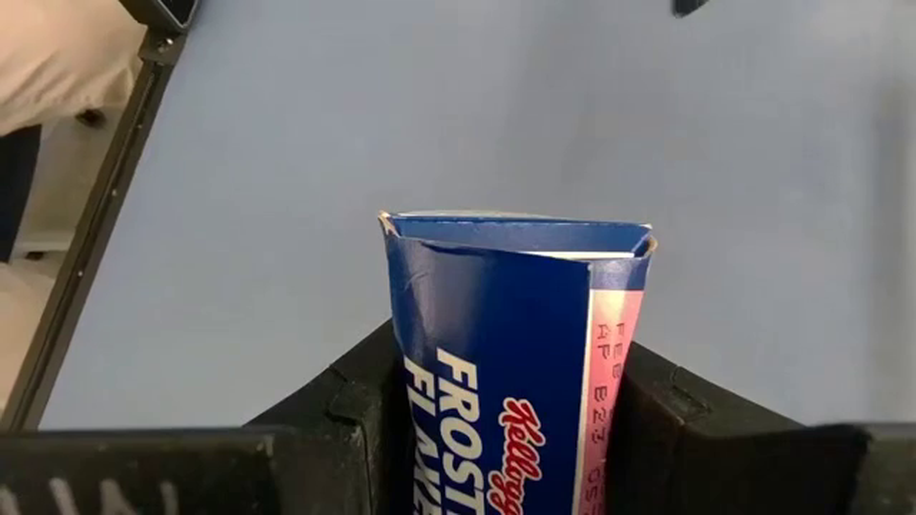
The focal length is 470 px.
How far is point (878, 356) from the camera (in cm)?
32.4
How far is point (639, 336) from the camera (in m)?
0.306
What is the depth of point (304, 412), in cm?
6.2
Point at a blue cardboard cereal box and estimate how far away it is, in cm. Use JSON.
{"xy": [501, 374], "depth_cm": 7.2}
